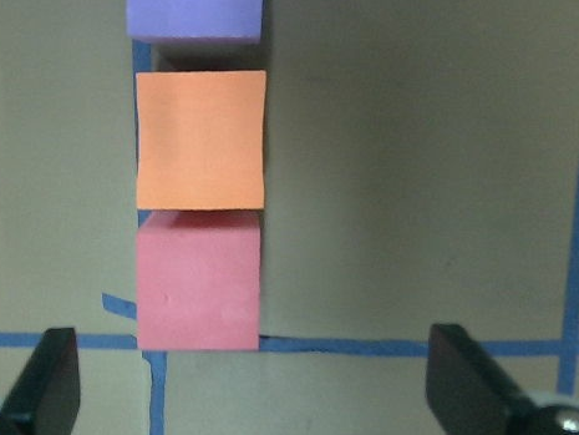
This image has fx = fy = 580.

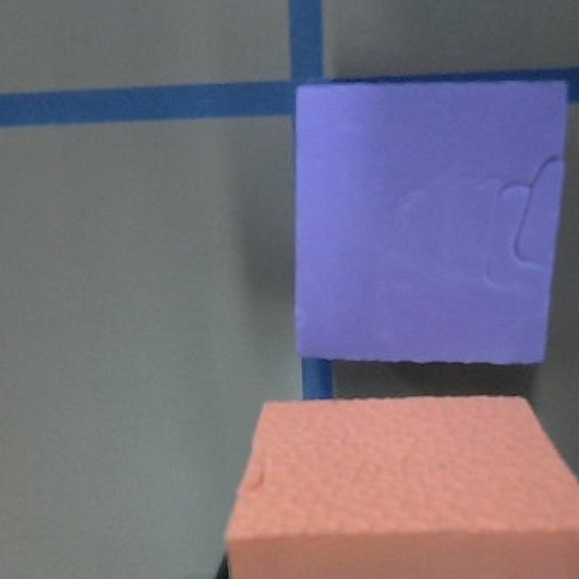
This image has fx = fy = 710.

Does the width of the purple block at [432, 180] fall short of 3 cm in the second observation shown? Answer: No.
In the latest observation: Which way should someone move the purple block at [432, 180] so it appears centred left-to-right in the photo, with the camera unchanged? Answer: left
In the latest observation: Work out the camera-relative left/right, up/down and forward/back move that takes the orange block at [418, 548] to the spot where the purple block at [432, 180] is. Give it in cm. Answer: 0.8 to the right / 6.7 up / 4.7 forward
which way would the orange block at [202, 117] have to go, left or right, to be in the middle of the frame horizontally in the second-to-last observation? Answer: right
